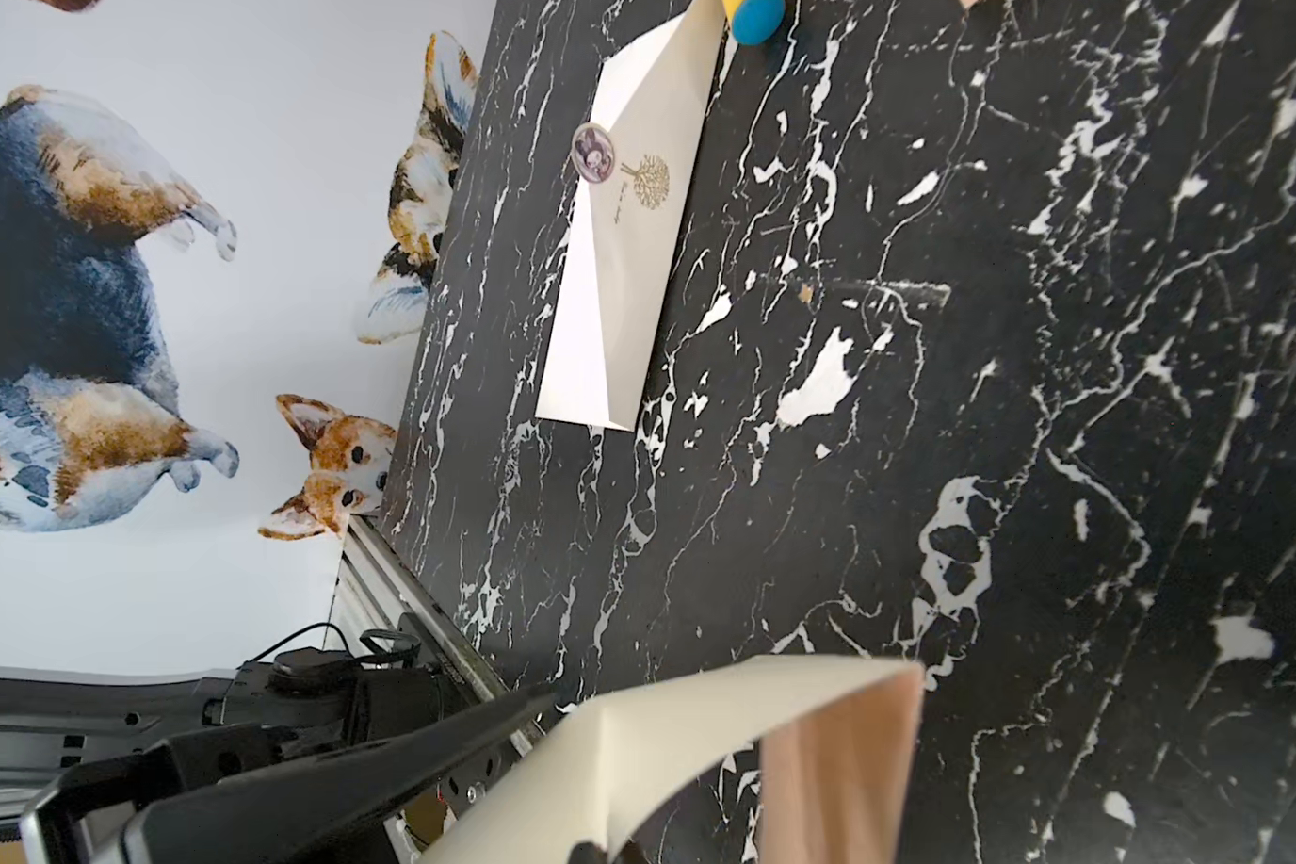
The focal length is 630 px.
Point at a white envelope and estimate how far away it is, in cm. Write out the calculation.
Position in the image: (649, 105)
Endpoints: (578, 185), (683, 208)
Apparent size = √((683 - 578)² + (208 - 185)²) = 107 px
True size ≈ 5.8 cm
Depth = focal length × true size / apparent size = 630 × 5.8 / 107 = 34.1 cm
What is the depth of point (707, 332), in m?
0.317
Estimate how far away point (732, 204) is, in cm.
31.4
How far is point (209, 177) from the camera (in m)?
0.553
